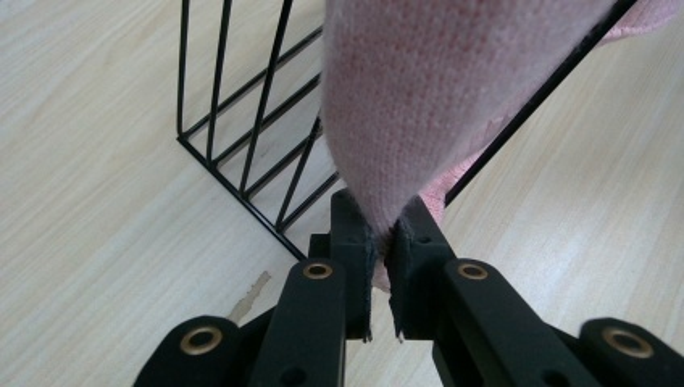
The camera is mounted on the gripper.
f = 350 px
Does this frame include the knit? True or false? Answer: True
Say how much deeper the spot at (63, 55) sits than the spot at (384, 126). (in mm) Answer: 190 mm
